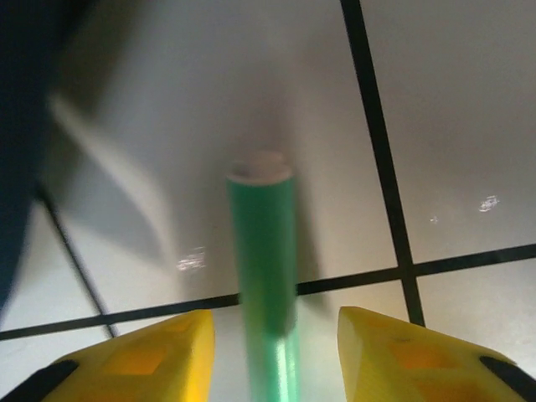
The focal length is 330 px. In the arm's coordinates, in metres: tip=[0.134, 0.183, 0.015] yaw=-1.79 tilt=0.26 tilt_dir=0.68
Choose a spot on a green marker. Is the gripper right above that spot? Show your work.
Green marker: pixel (261, 235)
Spot straight below the gripper: (275, 326)
Error right in the image ≈ -0.002 m
Error up in the image ≈ 0.027 m
Image right, in the arm's axes = (cos(yaw), sin(yaw)) = (cos(-1.79), sin(-1.79)) = (-0.217, -0.976)
Image up, in the arm's axes = (-sin(yaw), cos(yaw)) = (0.976, -0.217)
Move = error right * image right + error up * image up = -0.002 * (-0.217, -0.976) + 0.027 * (0.976, -0.217) = (0.027, -0.004) m
Target = tip + move = (0.134, 0.183) + (0.027, -0.004) = (0.161, 0.179) m
Length of the move = sqrt(0.027^2 + (-0.004)^2) = 0.027 m
Lined up (within 0.02 m)? 0.027 >= 0.02, so no
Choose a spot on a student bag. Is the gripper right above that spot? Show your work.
Student bag: pixel (15, 126)
Spot straight below the gripper: (275, 326)
Error right in the image ≈ -0.072 m
Error up in the image ≈ 0.056 m
Image right, in the arm's axes = (cos(yaw), sin(yaw)) = (cos(-1.79), sin(-1.79)) = (-0.217, -0.976)
Image up, in the arm's axes = (-sin(yaw), cos(yaw)) = (0.976, -0.217)
Move = error right * image right + error up * image up = -0.072 * (-0.217, -0.976) + 0.056 * (0.976, -0.217) = (0.070, 0.058) m
Target = tip + move = (0.134, 0.183) + (0.070, 0.058) = (0.204, 0.241) m
Length of the move = sqrt(0.070^2 + 0.058^2) = 0.091 m
Lined up (within 0.02 m)? 0.091 >= 0.02, so no
